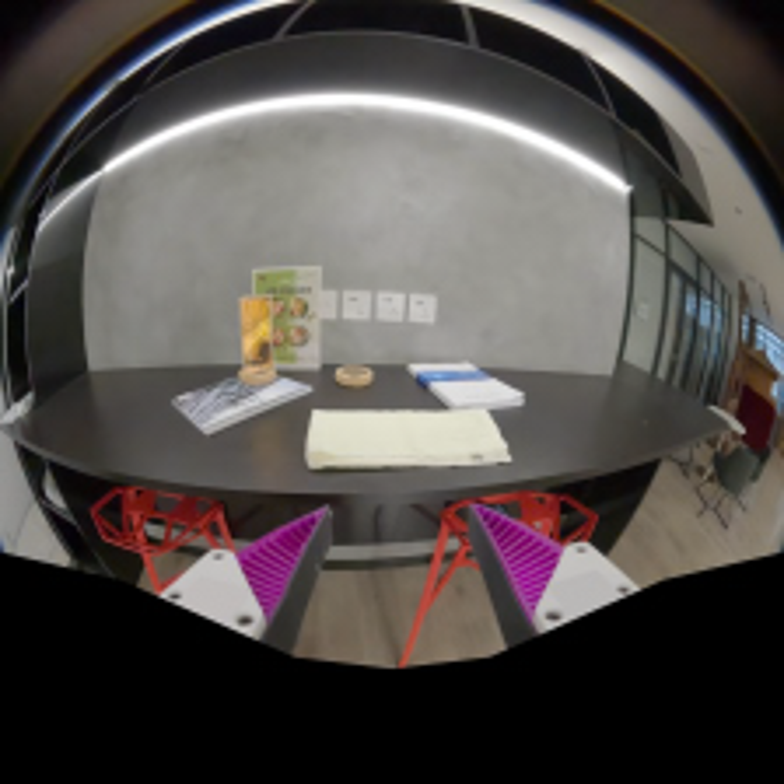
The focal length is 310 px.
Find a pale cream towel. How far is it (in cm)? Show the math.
Position in the image: (337, 439)
Edges: (309, 439), (502, 439)
Size in the image = 502 − 309 = 193 px
True size ≈ 34.9 cm
Distance from the camera = focal length × true size ÷ size in the image = 310 × 34.9 ÷ 193 = 56.1 cm
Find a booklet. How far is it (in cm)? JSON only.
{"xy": [229, 400], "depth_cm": 63.7}
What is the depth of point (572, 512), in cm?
160.8
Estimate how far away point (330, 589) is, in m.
1.179
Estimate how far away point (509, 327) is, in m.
1.003
